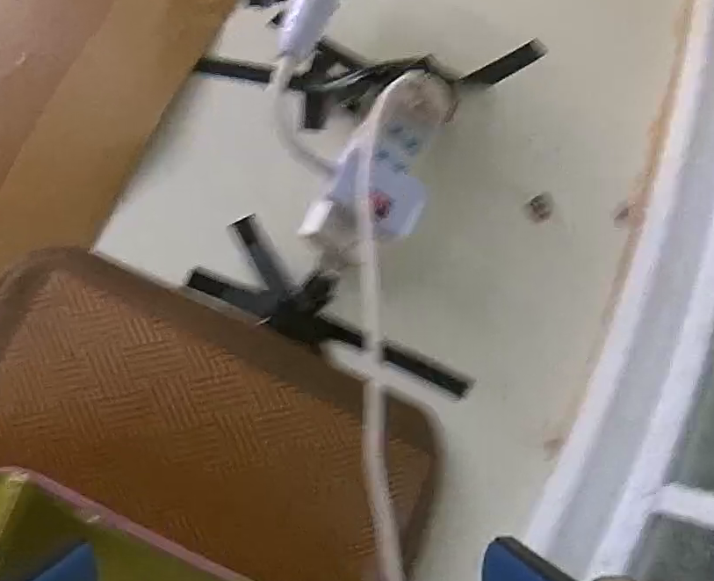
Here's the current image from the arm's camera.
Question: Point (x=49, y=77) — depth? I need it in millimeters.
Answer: About 448 mm.

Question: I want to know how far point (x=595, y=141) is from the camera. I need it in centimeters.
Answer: About 56.6 cm.

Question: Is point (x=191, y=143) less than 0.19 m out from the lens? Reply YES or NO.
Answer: NO.

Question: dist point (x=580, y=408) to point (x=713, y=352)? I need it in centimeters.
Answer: About 12.6 cm.

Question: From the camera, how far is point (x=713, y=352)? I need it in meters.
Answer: About 0.486 m.

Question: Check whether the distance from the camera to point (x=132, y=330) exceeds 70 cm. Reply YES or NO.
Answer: NO.

